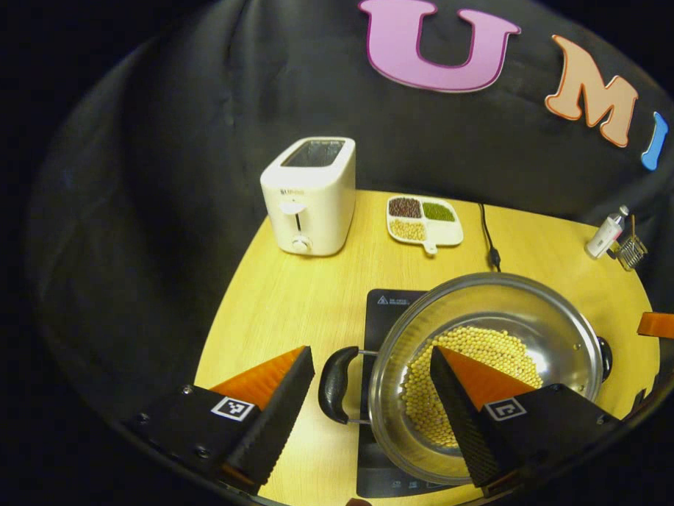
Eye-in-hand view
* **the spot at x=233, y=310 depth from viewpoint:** 33.1 cm
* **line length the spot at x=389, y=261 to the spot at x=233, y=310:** 27.1 cm
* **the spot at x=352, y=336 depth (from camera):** 29.5 cm
